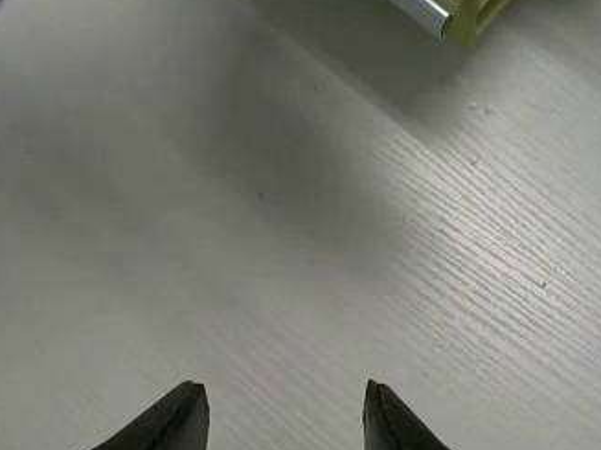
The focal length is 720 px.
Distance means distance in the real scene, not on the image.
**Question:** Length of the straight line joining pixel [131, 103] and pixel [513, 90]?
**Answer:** ~0.17 metres

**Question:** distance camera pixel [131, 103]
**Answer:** 0.33 metres, roughly.

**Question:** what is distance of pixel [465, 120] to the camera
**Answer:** Maybe 0.31 metres.

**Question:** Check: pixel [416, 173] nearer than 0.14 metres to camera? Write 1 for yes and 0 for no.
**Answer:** 0

